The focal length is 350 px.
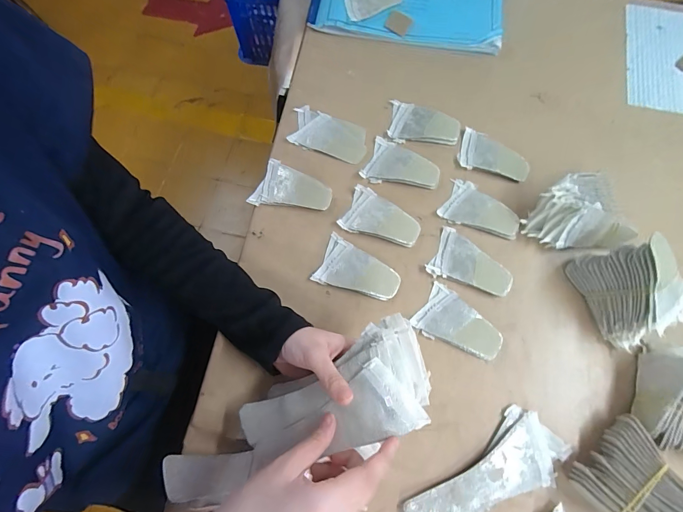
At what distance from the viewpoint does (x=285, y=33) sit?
0.557 m

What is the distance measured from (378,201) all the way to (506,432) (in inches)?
11.53

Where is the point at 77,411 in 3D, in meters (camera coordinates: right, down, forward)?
(-0.244, 0.143, 0.319)

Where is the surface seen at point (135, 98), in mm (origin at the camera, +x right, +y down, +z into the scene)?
(-767, -586, 1288)

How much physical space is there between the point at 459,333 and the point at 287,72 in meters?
0.440

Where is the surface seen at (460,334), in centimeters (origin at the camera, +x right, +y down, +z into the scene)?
(13.4, 8.8, 39.0)

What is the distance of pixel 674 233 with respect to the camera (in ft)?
1.425

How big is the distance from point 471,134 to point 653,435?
1.270ft

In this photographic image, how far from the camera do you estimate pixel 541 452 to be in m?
0.357

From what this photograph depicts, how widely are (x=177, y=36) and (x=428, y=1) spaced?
141.7 cm

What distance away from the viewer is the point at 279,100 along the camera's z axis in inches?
20.44

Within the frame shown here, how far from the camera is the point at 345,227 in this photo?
1.421 feet

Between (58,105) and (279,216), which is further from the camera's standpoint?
(279,216)

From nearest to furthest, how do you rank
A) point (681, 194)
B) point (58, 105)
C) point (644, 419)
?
point (58, 105)
point (644, 419)
point (681, 194)

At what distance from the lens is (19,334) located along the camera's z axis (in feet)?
0.841

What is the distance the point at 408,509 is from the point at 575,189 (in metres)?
0.388

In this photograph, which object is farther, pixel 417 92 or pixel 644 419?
pixel 417 92

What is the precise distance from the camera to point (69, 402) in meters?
0.313

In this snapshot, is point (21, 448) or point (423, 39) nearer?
point (21, 448)

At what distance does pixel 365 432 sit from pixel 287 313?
132 millimetres

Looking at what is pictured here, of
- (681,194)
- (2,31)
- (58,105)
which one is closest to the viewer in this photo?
(2,31)

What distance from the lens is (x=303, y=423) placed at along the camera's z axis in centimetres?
31.1

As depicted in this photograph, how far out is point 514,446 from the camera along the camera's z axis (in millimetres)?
355
